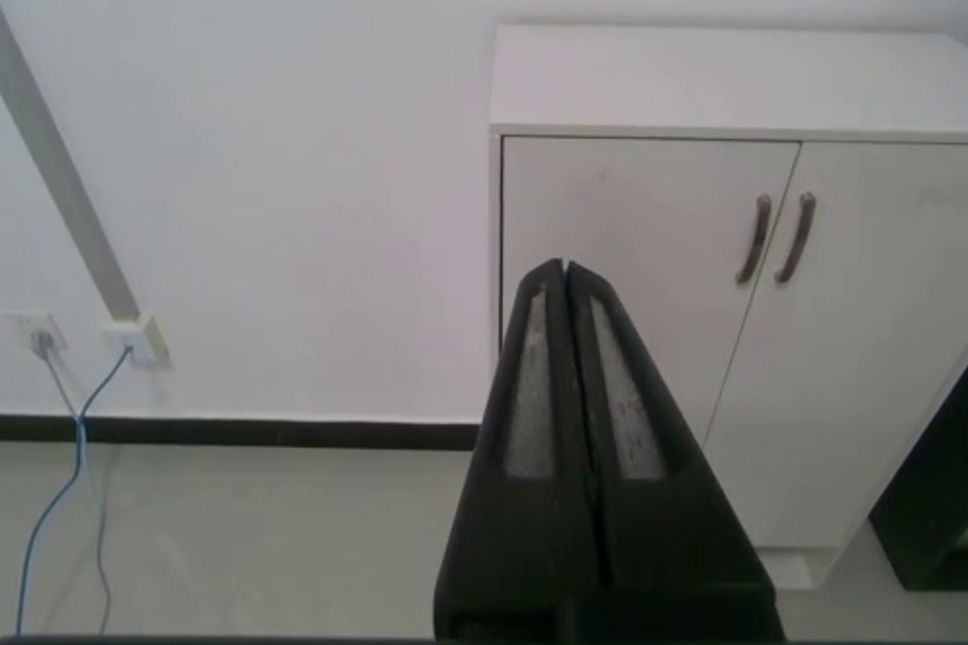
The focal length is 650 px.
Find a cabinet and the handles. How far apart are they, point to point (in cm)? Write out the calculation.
Cabinet: at (632, 245), depth: about 59.1 cm
Handles: at (759, 239), depth: about 58.5 cm
Offset across the image: about 11.5 cm
Depth offset = 59.1 - 58.5 = 0.6 cm
Total distance = sqrt(offset across the image^2 + depth offset^2) = sqrt(11.5^2 + 0.6^2) = 11.5 cm
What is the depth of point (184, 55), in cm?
76.5
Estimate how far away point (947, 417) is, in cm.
92.0
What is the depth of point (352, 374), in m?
1.126
